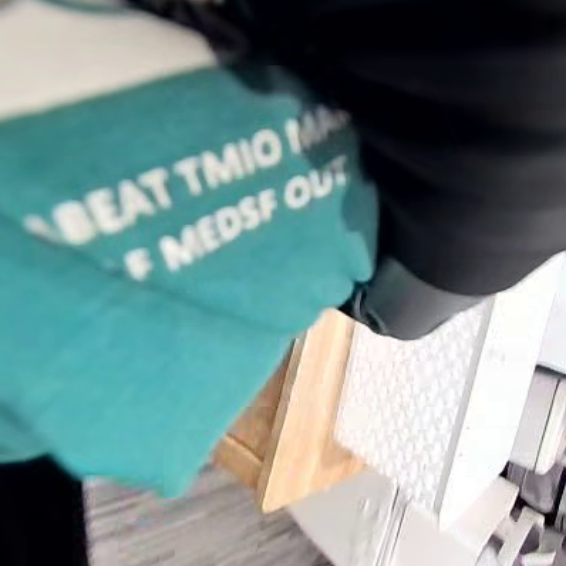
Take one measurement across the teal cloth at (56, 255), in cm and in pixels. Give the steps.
Physical size ≈ 4.8 cm
Edges: (13, 459), (91, 95)
Apparent size = √((91 − 13)² + (459 − 95)²) = 372 px
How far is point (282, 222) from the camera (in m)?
0.065
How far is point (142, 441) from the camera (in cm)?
6.7
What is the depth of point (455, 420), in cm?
39.2
